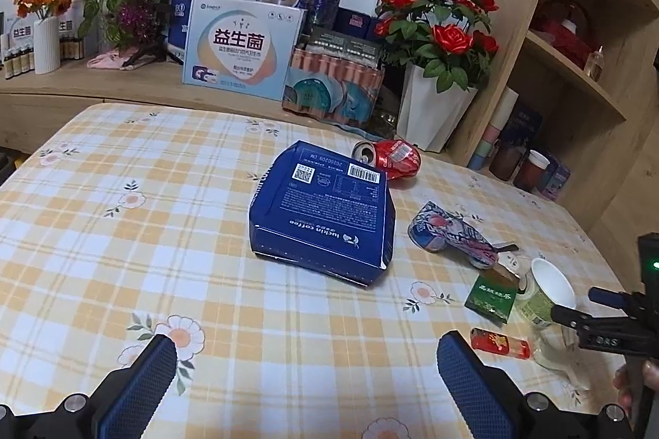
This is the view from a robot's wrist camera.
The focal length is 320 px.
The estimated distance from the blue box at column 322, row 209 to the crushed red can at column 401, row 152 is 0.235m.
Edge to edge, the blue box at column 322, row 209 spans 0.141m.
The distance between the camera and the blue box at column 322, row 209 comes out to 0.316m.
